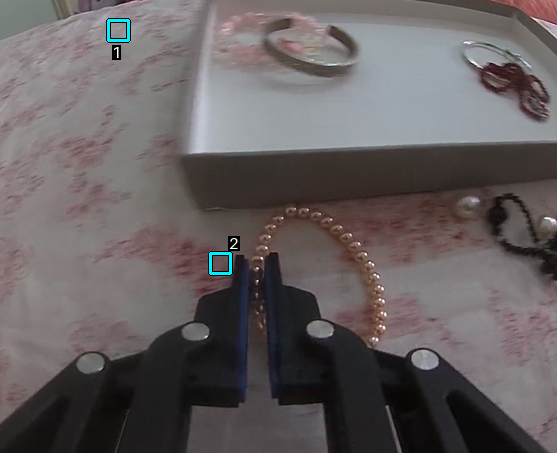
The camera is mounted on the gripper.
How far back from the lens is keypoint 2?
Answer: approx. 13.4 centimeters
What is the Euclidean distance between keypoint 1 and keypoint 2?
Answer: approx. 26.4 centimeters
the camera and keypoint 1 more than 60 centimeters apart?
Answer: no
